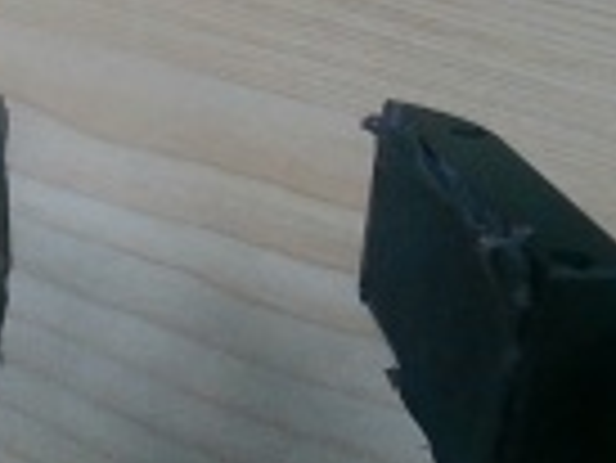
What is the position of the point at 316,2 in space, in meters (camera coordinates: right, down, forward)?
(0.001, -0.043, 0.186)

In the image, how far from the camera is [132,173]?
159 mm

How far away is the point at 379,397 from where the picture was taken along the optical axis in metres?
0.145

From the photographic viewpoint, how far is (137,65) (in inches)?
6.75

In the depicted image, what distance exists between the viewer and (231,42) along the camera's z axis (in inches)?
6.98

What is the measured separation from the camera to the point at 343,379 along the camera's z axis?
0.479 ft

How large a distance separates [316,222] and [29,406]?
0.054m

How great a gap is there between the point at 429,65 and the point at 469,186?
0.098 m

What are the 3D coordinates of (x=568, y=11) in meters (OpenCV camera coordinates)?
(0.047, -0.042, 0.194)

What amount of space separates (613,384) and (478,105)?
10.3cm

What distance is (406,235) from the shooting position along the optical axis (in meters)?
0.096

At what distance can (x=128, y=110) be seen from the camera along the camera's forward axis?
0.166 m

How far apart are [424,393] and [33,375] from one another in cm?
6.6

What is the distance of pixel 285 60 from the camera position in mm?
177

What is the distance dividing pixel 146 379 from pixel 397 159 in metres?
0.061

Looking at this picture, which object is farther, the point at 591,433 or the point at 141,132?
the point at 141,132

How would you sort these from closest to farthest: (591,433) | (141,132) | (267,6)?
1. (591,433)
2. (141,132)
3. (267,6)

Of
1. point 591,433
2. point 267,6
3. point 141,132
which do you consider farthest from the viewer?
point 267,6

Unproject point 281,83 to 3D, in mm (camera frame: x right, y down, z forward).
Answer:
(-5, -26, 174)

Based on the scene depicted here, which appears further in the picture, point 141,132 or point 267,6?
point 267,6

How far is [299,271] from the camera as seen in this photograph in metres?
0.154

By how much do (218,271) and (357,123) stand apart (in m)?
0.039
